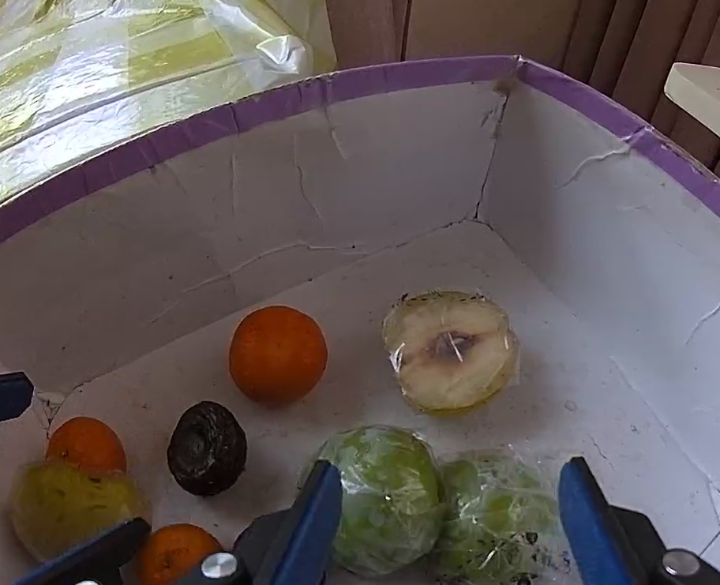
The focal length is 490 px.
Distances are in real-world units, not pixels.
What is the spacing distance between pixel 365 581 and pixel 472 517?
56mm

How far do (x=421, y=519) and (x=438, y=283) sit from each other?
14.7 cm

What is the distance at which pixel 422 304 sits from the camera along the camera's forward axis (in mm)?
223

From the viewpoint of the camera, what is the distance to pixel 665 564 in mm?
59

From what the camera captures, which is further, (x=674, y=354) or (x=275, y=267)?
(x=275, y=267)

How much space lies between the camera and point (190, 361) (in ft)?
0.788

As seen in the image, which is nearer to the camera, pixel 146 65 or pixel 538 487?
pixel 538 487

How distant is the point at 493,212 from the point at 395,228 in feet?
0.206

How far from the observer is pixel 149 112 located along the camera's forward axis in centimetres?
19.3

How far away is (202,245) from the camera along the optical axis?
0.726 feet

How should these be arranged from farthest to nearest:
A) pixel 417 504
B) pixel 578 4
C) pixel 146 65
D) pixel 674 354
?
pixel 578 4, pixel 146 65, pixel 674 354, pixel 417 504

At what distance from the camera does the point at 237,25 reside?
26.0 centimetres

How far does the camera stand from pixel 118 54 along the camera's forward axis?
10.05 inches

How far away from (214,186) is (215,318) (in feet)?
0.259

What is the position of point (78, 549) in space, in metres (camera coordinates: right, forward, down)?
(-0.079, 0.101, 0.063)

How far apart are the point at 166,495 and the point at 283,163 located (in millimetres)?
156

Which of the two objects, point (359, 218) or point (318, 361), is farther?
point (359, 218)

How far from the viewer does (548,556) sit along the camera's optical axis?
0.151 m

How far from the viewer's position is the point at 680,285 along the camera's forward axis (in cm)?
18.9

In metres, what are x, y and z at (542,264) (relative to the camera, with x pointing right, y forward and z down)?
(0.104, 0.267, -0.017)

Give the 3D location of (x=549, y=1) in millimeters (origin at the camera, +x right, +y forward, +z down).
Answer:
(255, 598, -447)

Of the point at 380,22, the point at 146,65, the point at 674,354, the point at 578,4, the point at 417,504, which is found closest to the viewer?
the point at 417,504

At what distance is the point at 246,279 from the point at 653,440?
224 mm
